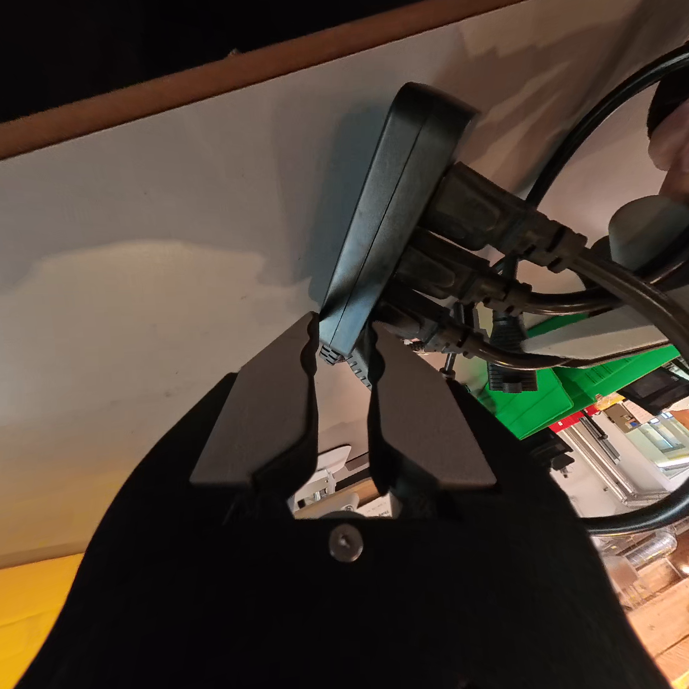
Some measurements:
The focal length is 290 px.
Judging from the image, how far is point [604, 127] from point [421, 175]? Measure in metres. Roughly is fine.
0.15 m
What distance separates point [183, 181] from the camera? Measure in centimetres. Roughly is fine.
10 cm
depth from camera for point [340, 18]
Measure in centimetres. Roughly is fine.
9 cm
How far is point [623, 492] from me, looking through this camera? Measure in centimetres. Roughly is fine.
489 cm
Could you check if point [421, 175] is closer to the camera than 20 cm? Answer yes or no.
yes
